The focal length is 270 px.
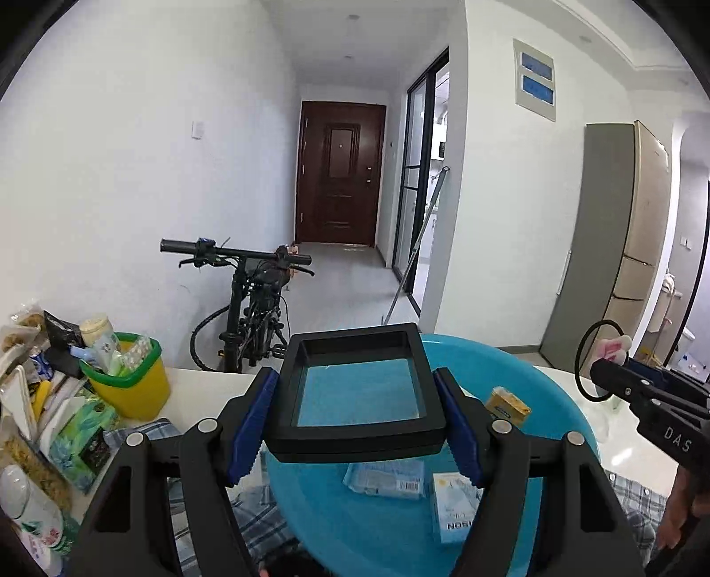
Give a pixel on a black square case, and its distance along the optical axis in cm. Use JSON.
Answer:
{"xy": [360, 395], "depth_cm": 10.7}

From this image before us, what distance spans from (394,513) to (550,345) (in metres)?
1.97

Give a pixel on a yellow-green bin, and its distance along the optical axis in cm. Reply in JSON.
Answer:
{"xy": [129, 382], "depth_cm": 23.8}

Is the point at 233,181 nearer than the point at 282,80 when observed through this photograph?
Yes

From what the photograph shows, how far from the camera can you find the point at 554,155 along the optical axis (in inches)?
44.87

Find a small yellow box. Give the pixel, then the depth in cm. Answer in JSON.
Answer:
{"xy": [508, 404], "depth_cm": 25.9}

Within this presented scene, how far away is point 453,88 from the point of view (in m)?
1.16

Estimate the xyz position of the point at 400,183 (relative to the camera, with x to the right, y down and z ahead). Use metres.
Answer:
(0.516, -1.319, 2.872)

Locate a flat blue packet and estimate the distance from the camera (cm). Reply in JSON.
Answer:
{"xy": [386, 480], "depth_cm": 23.4}

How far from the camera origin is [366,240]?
4.09m

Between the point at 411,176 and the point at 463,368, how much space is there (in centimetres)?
254.6

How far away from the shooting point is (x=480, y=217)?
133.0 cm

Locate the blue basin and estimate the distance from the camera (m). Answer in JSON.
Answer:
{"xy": [559, 400], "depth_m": 0.249}

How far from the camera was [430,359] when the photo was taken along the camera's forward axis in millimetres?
365

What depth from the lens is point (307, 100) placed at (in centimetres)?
307.5

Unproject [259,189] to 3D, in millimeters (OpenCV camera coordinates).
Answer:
(-762, -887, 1973)

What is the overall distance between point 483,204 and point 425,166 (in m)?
1.02

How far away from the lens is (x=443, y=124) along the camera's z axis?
1.95 meters

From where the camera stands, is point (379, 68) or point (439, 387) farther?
point (379, 68)

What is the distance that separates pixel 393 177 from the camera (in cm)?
305.3

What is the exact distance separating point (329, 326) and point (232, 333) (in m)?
1.25
